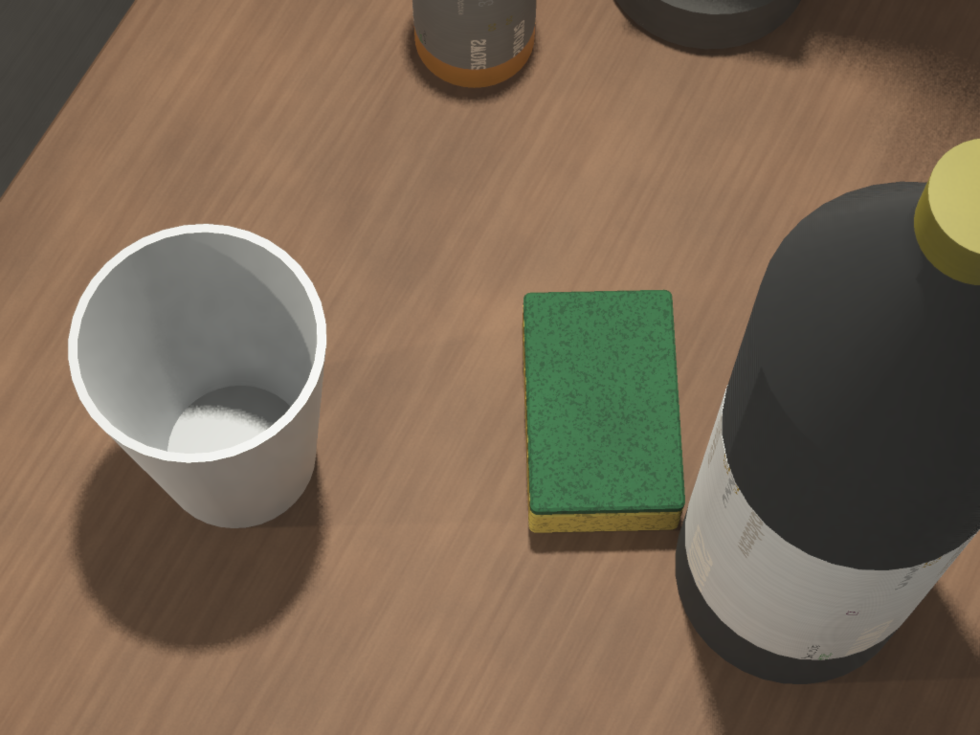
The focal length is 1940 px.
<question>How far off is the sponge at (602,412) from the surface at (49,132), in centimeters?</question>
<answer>Approx. 26.1 centimetres.</answer>
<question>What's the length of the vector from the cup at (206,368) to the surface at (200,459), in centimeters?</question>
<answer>Approx. 11.6 centimetres.</answer>
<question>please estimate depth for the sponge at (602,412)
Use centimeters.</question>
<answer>Approx. 71.9 centimetres.</answer>
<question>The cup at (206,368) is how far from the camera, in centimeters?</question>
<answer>Approx. 73.3 centimetres.</answer>
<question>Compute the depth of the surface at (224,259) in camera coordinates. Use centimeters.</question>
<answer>Approx. 66.7 centimetres.</answer>
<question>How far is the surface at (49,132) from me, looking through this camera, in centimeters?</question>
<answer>Approx. 79.5 centimetres.</answer>
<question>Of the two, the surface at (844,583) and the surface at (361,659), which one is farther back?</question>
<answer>The surface at (361,659).</answer>
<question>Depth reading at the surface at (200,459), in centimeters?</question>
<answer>Approx. 62.2 centimetres.</answer>
